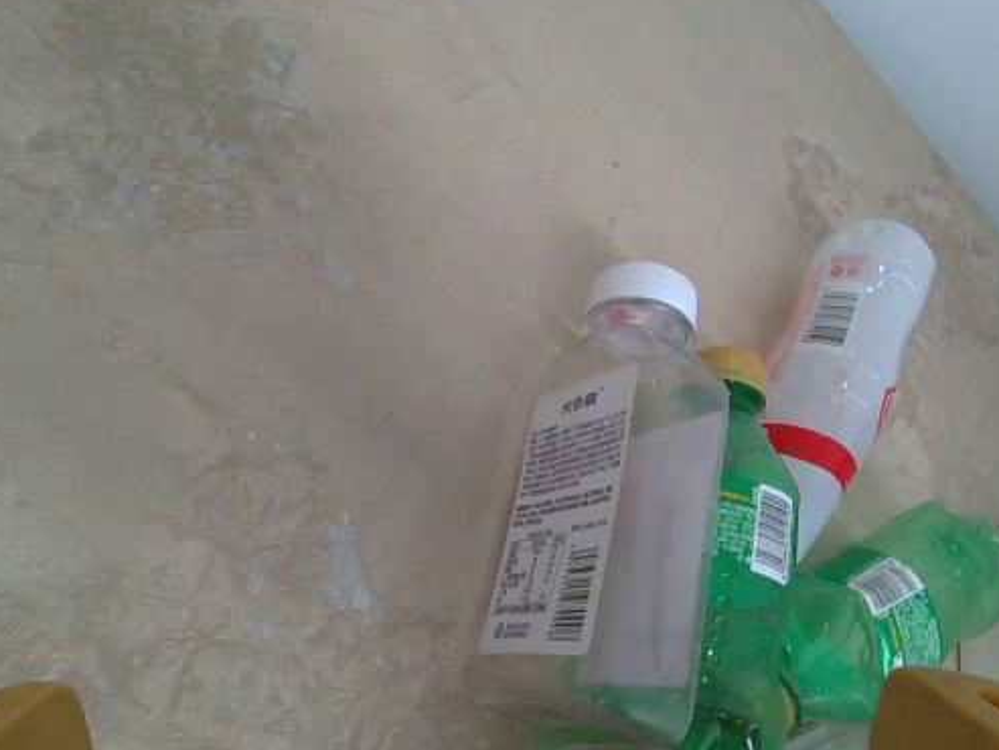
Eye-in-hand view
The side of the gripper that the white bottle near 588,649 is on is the right.
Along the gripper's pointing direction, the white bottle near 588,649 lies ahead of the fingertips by 93 millimetres.
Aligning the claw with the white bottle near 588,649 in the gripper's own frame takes 31 millimetres right and 74 millimetres down.
